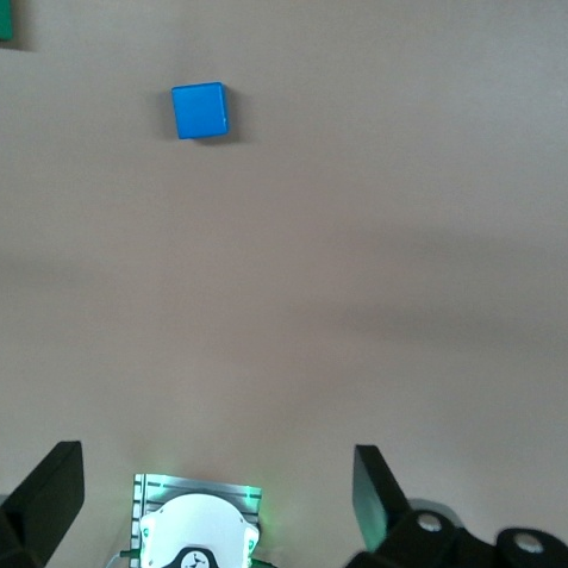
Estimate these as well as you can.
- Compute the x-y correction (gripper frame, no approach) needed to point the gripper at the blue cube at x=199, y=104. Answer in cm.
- 4.0cm left / 20.6cm up
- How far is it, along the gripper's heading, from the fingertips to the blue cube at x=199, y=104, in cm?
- 31.5cm
